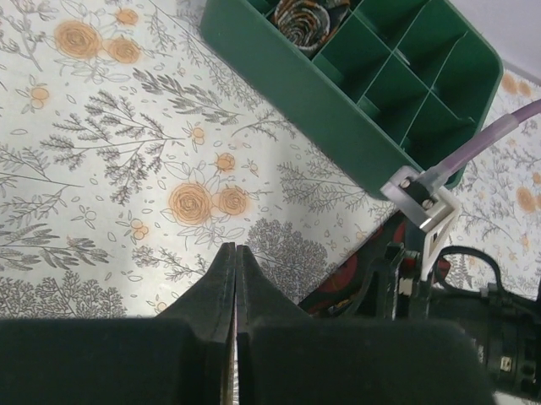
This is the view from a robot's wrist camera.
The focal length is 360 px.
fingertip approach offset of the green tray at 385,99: 0.285 metres
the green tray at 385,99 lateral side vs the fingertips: Right
